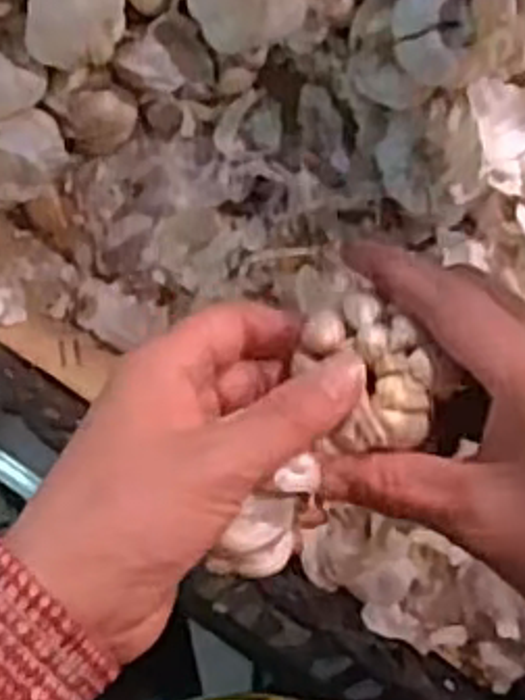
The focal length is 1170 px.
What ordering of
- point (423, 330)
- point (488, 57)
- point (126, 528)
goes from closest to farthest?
point (126, 528), point (423, 330), point (488, 57)

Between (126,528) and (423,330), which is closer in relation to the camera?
(126,528)

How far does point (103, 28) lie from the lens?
525mm

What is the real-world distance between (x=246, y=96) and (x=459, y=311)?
248mm

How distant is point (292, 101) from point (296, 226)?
2.47 inches

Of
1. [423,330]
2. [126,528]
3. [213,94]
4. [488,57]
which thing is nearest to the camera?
[126,528]

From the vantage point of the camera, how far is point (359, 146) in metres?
0.58

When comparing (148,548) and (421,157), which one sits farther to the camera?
(421,157)

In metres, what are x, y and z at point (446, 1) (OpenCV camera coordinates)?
(0.079, -0.151, 0.505)

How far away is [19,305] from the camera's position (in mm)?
589

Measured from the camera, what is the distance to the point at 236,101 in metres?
0.58

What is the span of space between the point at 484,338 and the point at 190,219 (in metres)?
0.25

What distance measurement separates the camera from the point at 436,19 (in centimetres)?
50.9

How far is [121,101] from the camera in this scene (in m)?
0.56

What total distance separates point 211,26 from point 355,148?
0.336 ft

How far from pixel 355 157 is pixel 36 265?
17.2cm

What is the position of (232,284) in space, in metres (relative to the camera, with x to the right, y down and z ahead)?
(-0.016, -0.034, 0.600)

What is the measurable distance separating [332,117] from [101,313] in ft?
0.51

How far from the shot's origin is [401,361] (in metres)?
0.38

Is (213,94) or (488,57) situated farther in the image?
(213,94)

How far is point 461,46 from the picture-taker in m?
0.51

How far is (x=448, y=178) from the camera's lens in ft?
1.79

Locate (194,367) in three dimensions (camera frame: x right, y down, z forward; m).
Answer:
(-0.023, 0.005, 0.385)
